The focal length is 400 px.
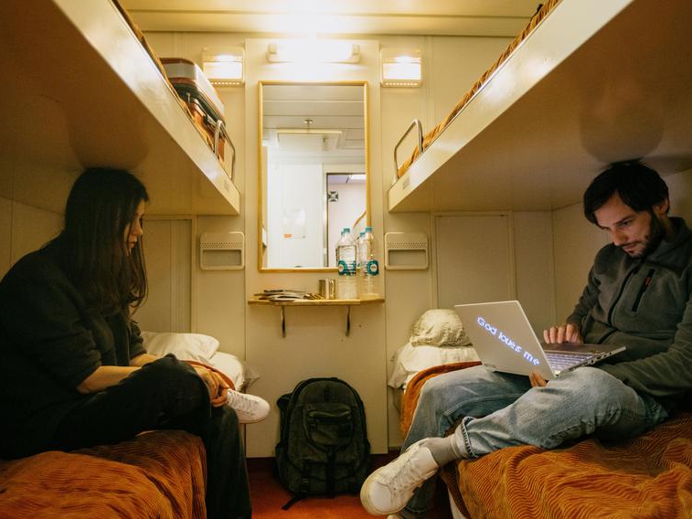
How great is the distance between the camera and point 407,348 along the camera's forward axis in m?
1.87

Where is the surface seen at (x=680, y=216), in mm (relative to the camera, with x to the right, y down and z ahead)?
(1138, -147, 1367)

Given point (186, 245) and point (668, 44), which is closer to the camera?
point (668, 44)

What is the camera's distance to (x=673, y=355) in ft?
3.22

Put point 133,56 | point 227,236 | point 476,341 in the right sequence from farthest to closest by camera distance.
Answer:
point 227,236
point 476,341
point 133,56

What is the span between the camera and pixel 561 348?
3.98 ft

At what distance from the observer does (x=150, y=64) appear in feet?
2.71

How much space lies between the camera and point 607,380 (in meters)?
0.89

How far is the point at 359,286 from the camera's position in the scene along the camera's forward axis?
2.05 metres

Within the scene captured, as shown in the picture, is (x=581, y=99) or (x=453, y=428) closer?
(x=581, y=99)

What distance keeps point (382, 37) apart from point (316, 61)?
0.38 metres

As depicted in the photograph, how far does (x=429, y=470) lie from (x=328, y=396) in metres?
0.86

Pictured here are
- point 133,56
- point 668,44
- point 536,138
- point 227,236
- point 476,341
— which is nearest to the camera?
point 668,44

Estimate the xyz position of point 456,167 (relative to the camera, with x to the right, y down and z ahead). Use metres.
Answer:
(0.37, -0.31, 1.34)

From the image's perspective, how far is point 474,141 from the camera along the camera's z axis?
3.59ft

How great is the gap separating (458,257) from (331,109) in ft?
3.35

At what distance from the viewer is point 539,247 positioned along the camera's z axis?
2.13m

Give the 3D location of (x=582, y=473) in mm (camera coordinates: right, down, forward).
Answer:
(423, 383, 718)

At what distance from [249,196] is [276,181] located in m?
0.17

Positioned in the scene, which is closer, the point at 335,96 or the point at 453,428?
the point at 453,428

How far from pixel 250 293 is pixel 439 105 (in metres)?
1.40

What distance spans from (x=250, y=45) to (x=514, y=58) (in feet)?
5.33

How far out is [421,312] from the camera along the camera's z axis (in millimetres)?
2038
